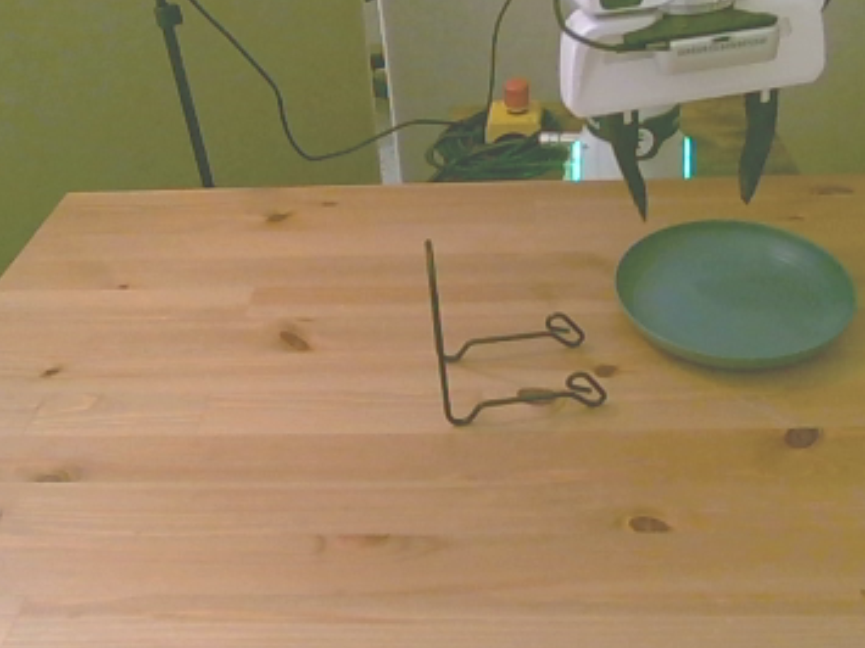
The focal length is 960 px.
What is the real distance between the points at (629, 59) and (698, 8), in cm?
6.2
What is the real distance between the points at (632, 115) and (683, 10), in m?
0.088
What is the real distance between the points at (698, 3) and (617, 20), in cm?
5.6
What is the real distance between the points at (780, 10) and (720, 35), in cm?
4.6
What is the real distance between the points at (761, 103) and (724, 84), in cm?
3.9
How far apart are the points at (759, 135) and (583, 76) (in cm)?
15.4
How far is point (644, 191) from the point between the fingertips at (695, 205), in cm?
5.3
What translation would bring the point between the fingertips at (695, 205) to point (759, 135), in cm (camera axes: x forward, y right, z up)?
-3.5, 4.2, 5.3
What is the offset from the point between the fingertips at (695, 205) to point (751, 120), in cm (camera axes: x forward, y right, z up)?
-4.2, 3.4, 6.4
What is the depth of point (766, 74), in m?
0.716
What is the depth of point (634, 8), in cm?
66.5
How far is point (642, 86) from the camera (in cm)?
70.9
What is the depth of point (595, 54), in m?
0.692
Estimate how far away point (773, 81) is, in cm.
72.0
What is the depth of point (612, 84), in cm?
70.5
